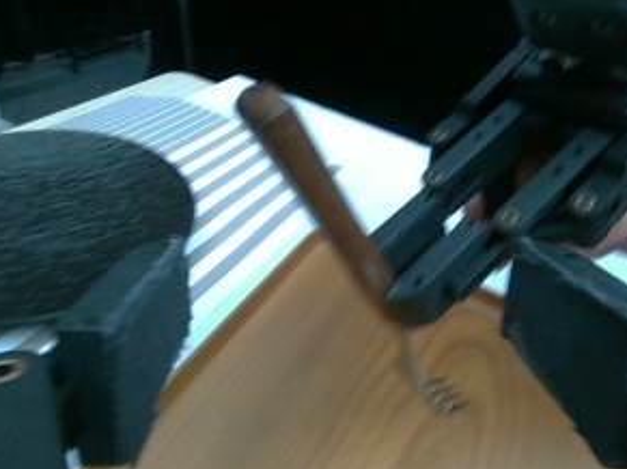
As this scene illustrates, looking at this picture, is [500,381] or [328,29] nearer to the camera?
[500,381]

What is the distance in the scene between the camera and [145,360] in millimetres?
75

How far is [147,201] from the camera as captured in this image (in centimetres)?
35.5

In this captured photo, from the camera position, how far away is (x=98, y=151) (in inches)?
15.28

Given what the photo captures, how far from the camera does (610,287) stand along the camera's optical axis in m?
0.075

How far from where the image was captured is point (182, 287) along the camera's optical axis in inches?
3.67

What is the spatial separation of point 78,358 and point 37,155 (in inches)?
14.65

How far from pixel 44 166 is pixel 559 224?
1.217 ft

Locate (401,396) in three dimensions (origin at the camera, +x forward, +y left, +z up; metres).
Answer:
(0.270, -0.051, -0.094)

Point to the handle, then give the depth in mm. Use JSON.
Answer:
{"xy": [313, 194], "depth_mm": 108}

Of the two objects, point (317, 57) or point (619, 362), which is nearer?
point (619, 362)

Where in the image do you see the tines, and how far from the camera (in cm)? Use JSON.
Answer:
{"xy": [440, 394], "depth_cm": 27.5}

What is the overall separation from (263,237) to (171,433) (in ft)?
0.560

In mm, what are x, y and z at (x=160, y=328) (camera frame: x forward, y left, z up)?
(81, 27, -16)

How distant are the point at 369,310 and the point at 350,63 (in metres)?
0.899

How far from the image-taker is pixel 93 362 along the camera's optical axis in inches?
2.54

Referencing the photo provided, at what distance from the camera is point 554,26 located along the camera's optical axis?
0.158 metres

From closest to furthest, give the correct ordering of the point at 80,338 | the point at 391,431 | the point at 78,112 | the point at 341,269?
the point at 80,338, the point at 391,431, the point at 341,269, the point at 78,112

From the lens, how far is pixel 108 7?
2.427 meters
